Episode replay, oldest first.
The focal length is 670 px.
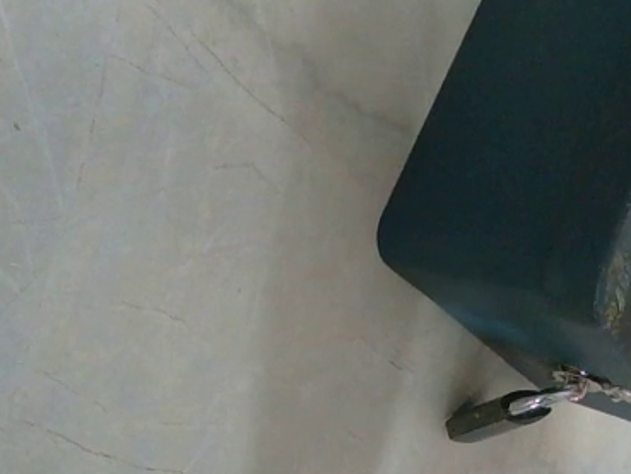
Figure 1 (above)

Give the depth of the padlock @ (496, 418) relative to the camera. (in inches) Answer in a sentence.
I'd say 9.1 in.
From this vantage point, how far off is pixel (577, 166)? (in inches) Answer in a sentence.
I'd say 6.7 in.
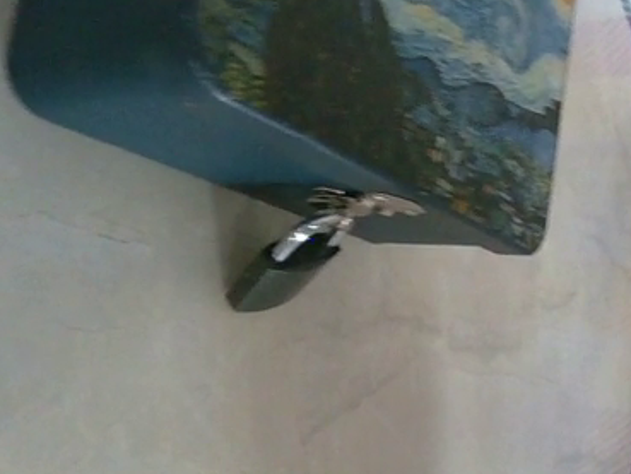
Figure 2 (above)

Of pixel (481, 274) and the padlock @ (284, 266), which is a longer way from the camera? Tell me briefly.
Farther: pixel (481, 274)
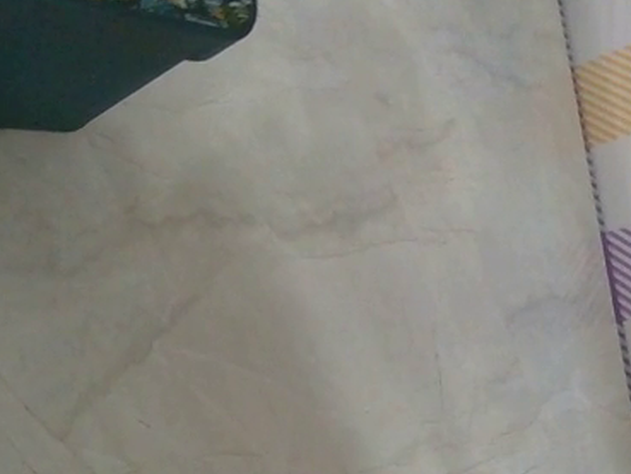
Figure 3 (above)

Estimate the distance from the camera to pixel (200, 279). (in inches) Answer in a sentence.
Pixel (200, 279) sits about 9.3 in away.
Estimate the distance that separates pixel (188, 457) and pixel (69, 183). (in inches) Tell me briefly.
Around 3.6 in, point to point.
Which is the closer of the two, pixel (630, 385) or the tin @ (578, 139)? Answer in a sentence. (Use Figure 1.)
The tin @ (578, 139) is the nearer one.
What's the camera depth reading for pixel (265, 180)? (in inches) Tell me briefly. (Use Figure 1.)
Roughly 6.9 in from the viewpoint.
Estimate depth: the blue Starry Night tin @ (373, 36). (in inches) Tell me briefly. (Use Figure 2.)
About 6.7 in from the camera.
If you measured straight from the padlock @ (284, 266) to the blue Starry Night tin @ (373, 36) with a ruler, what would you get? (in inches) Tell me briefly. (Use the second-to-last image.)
3.0 in
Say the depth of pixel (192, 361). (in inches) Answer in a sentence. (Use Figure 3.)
That's 8.8 in.
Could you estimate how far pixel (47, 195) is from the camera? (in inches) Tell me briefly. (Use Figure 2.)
7.4 in, roughly.
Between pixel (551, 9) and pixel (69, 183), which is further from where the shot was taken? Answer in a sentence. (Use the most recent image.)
I'd go with pixel (551, 9).
